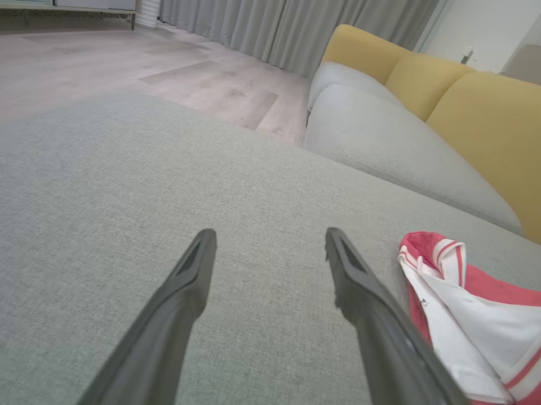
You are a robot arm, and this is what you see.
Q: Guess how far the spot at (35, 73) is from the lens. Answer in inches. Digits only.
A: 48.2
Q: Distance from the spot at (35, 73) to the spot at (314, 239)? Answer in inches. Digits only.
A: 62.5
Q: Give me the direct distance from the spot at (295, 277) to the spot at (111, 35). Answer in inches. Digits only.
A: 105.1
Q: Who's farther from the camera here, the spot at (213, 44) or the spot at (314, 239)?
A: spot at (213, 44)
Q: How much distance separates the camera from the spot at (161, 354)? Answer in inches. Digits only.
A: 2.5
Q: What's the camera's distance to the spot at (111, 35)? Answer in inches. Digits only.
A: 84.6
Q: How much larger is the depth of the spot at (295, 277) than that of the spot at (142, 328)? Answer in inches. Digits only.
A: 6.5
